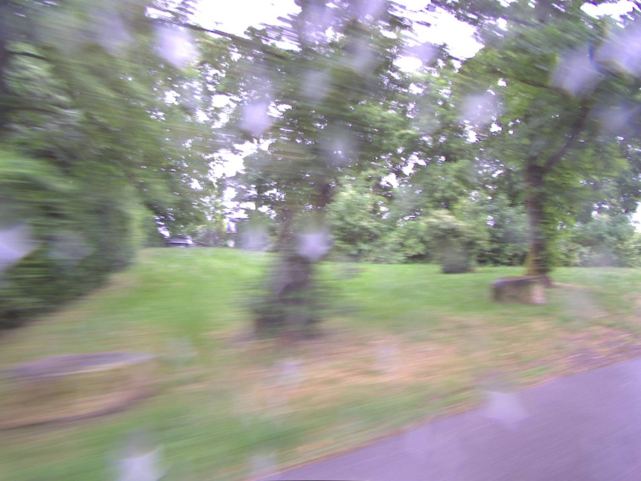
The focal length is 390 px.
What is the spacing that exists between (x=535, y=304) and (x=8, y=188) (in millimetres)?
8609

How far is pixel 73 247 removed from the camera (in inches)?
308

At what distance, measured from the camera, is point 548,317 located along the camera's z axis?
6611 mm

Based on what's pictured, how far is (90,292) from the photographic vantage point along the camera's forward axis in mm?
8719

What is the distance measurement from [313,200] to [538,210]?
736cm

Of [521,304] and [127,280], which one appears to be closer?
[521,304]

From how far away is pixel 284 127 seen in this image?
346 centimetres

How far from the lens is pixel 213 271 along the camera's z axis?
1167cm

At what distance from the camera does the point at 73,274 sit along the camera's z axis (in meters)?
7.87

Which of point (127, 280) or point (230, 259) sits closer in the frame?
point (127, 280)

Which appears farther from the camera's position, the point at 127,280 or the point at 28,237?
the point at 127,280

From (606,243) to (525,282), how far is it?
12.8 metres

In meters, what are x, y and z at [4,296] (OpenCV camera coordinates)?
(-4.19, 0.71, 5.17)

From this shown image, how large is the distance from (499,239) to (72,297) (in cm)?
1474

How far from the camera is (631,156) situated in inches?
779

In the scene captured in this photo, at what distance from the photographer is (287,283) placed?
207 inches

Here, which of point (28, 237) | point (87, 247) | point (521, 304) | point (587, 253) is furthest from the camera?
point (587, 253)

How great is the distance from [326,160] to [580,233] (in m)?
16.4

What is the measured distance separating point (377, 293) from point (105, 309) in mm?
5038

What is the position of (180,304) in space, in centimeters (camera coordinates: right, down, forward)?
(-259, 114, 728)

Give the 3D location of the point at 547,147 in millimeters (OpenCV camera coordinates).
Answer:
(5739, -2265, 10083)

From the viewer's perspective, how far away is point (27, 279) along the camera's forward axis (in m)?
5.82

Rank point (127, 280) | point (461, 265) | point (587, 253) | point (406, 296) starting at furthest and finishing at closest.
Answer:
point (587, 253)
point (461, 265)
point (127, 280)
point (406, 296)
